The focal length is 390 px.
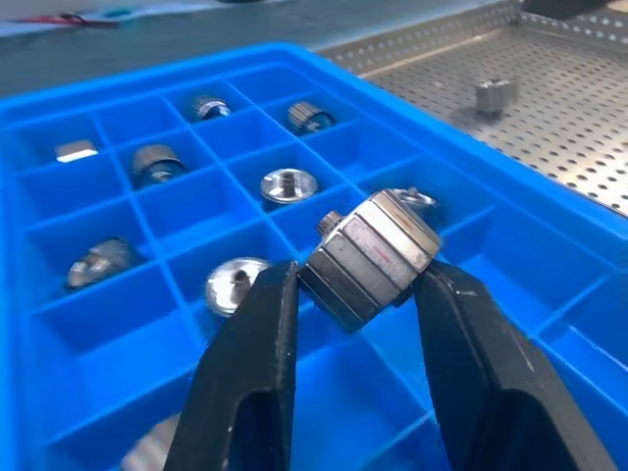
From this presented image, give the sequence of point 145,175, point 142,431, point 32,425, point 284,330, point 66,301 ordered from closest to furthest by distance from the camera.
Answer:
point 284,330 < point 32,425 < point 142,431 < point 66,301 < point 145,175

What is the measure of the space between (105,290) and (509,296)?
18.3cm

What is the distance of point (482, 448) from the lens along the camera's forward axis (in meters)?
0.062

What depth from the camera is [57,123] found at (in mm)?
243

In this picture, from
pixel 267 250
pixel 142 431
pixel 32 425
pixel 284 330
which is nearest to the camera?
pixel 284 330

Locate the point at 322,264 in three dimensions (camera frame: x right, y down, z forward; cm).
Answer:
(0.2, 0.6, 8.8)

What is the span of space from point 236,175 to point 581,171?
25.2 centimetres

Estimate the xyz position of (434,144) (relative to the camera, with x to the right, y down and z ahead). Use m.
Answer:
(0.065, -0.051, 0.209)

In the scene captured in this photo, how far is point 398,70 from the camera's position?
0.426m

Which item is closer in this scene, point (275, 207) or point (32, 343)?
point (32, 343)

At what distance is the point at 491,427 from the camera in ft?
0.195

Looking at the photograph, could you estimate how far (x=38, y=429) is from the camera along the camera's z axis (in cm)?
10.5

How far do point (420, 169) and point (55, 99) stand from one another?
0.233 meters

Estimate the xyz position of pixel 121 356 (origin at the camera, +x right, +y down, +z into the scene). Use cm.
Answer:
(-8.4, 5.1, 16.4)

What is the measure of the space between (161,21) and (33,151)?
1.350 feet

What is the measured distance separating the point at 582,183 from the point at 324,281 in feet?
0.887

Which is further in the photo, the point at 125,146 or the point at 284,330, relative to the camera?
the point at 125,146

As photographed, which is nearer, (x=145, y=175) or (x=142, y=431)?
(x=142, y=431)

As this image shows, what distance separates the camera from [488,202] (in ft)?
0.622

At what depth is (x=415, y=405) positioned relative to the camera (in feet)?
0.399

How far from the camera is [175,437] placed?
0.053 metres

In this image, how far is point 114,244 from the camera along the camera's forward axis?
0.177 m

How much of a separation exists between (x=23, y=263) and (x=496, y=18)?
1.950 ft
